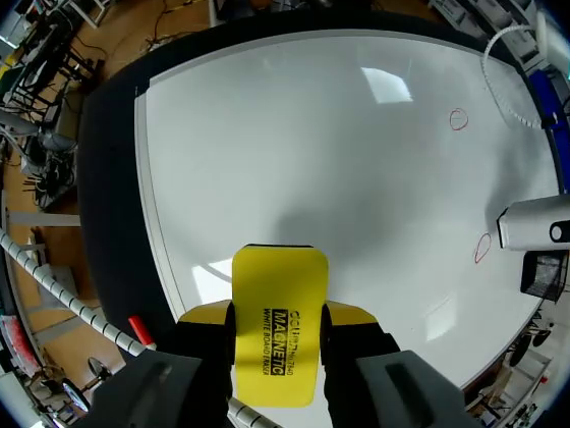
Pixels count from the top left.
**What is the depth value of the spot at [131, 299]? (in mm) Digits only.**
185

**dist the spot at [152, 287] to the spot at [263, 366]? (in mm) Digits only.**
159

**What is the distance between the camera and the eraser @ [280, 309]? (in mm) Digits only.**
96

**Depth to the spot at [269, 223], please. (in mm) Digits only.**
185

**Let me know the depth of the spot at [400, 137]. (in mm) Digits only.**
188

